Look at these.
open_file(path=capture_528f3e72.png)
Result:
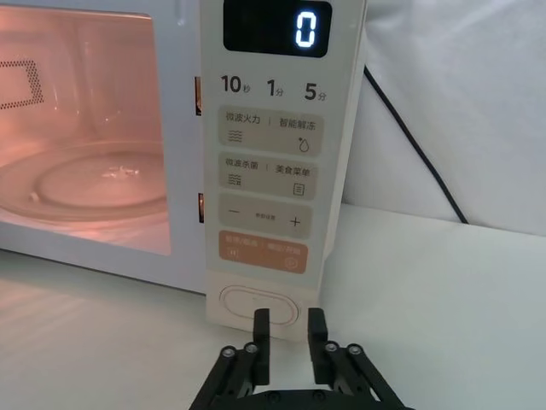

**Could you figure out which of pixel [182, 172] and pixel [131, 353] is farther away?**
pixel [131, 353]

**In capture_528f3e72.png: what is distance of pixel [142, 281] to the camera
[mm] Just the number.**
309

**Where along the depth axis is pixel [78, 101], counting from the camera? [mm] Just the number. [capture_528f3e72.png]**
515

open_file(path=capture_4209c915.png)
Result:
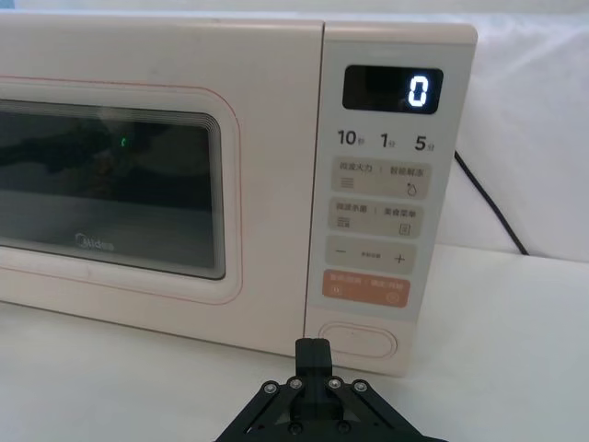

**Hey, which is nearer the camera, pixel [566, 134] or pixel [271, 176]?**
pixel [271, 176]

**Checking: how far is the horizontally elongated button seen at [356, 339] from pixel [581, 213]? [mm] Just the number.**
382

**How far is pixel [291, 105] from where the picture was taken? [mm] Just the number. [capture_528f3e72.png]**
171

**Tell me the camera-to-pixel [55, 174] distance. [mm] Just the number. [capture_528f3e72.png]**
397

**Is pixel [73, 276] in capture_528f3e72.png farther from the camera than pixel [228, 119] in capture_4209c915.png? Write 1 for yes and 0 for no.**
1

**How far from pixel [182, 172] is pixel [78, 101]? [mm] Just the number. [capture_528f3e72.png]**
422

